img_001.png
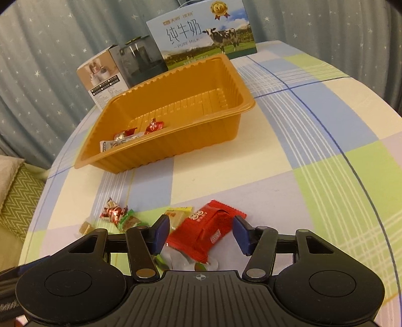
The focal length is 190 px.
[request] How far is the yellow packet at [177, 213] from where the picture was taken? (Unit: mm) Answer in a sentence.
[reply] I'd estimate 195 millimetres.
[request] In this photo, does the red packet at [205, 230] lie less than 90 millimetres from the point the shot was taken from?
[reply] No.
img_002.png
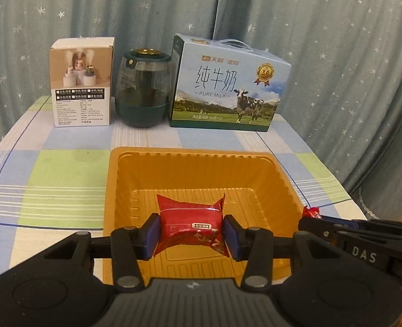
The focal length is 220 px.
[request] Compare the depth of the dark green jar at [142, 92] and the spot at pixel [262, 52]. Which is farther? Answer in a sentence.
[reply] The spot at pixel [262, 52] is farther.
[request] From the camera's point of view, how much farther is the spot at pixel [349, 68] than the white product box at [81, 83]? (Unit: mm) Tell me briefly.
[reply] 391 millimetres farther.
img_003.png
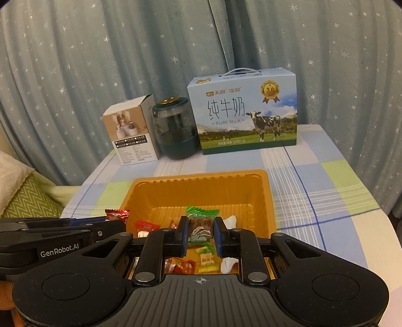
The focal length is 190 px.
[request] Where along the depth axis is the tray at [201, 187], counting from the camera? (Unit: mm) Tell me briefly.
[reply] Approximately 365 millimetres.
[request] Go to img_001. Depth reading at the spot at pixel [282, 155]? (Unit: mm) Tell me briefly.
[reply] Looks like 211 millimetres.
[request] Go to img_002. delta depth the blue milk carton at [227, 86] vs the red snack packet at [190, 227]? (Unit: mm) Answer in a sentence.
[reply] The gap is 336 millimetres.
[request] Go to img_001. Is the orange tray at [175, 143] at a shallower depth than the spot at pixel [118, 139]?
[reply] Yes.
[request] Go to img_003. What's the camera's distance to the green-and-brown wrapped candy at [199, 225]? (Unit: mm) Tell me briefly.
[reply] Approximately 133 millimetres.
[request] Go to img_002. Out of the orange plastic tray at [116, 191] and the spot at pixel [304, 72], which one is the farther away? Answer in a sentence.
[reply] The spot at pixel [304, 72] is deeper.
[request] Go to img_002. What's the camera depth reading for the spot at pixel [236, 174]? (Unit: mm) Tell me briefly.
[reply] Estimated at 367 millimetres.
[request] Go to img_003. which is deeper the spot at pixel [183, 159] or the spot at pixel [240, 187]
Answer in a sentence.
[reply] The spot at pixel [183, 159], it's more distant.
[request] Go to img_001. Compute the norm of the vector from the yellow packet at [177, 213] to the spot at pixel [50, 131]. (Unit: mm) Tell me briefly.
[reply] Around 1139 millimetres.
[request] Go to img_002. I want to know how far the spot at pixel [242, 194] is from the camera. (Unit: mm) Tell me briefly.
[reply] 378 millimetres, roughly.
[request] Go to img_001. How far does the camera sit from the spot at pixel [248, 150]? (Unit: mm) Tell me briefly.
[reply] 233 millimetres or so.
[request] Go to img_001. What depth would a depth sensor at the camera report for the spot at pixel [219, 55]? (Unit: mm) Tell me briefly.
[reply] Close to 309 millimetres.
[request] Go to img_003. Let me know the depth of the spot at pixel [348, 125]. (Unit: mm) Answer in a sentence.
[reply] I'd say 606 millimetres.
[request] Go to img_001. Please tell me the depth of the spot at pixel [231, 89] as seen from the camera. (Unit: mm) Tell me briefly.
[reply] Roughly 270 millimetres.
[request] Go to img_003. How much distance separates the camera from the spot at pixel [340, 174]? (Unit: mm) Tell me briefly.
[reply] Roughly 364 millimetres from the viewpoint.
